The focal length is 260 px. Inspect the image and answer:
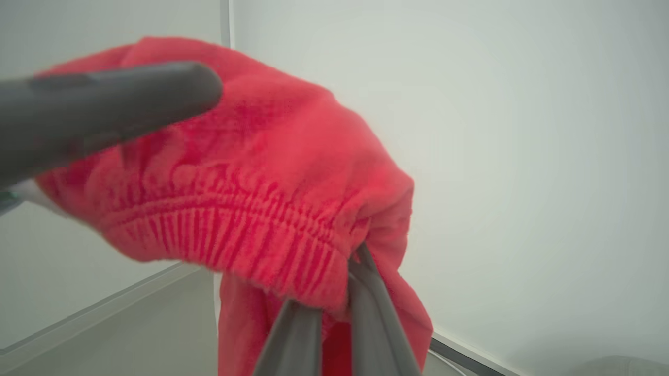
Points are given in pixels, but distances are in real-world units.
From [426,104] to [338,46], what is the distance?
0.802ft

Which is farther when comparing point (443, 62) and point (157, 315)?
point (157, 315)

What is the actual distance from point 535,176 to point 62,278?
3.268 feet

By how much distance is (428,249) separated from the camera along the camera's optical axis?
2.036 ft

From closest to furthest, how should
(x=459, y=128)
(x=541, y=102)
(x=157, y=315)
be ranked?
(x=541, y=102) → (x=459, y=128) → (x=157, y=315)

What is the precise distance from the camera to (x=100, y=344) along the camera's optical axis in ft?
2.122

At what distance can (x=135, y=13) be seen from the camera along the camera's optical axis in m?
0.552

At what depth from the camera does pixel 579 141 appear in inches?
15.86

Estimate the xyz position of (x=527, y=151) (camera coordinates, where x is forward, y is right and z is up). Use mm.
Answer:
(450, 344, 100)

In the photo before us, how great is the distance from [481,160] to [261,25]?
64.4cm

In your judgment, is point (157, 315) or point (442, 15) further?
point (157, 315)

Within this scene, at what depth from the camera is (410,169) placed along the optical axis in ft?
1.908

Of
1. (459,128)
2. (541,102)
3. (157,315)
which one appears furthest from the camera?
(157,315)

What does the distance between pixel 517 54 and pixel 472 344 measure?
642mm

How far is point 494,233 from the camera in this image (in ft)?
1.721

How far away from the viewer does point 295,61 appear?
2.157 ft

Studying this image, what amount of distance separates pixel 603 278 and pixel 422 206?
13.67 inches

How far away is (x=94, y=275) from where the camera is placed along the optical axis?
607 millimetres

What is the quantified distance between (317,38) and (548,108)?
0.496m

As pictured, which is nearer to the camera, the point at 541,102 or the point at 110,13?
the point at 541,102

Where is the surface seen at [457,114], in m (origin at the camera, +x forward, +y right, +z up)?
(0.494, 0.239, 0.181)

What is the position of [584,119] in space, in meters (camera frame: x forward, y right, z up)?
(0.392, 0.397, 0.139)

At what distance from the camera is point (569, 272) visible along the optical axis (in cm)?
47.1
